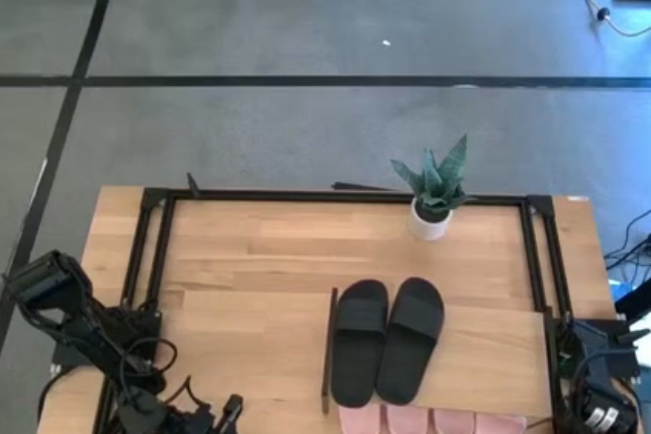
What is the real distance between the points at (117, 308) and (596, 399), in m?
0.81
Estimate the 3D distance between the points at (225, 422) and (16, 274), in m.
0.39
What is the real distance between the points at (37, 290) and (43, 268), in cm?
3.0
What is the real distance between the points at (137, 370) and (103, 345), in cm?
9.7
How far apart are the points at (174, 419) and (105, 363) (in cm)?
14.3
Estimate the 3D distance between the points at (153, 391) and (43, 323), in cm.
20.1
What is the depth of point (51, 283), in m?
0.67
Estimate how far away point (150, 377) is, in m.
0.81
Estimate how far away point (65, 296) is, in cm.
71.2
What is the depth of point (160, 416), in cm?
74.9
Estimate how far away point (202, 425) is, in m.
0.75
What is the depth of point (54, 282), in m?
0.68
